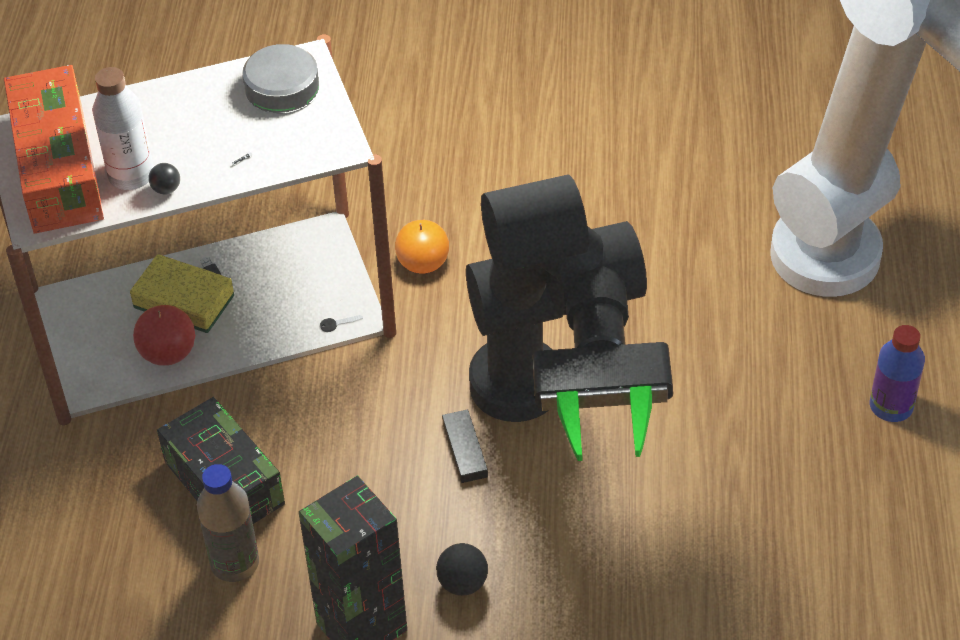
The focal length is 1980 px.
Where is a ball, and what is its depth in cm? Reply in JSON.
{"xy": [462, 569], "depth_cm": 212.6}
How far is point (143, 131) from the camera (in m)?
2.121
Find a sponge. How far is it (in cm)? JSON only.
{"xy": [183, 290], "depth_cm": 241.1}
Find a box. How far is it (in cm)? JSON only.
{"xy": [52, 149], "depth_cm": 211.5}
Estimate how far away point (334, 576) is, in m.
1.991
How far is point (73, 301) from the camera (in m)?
2.445
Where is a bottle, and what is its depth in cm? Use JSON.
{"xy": [121, 131], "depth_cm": 209.5}
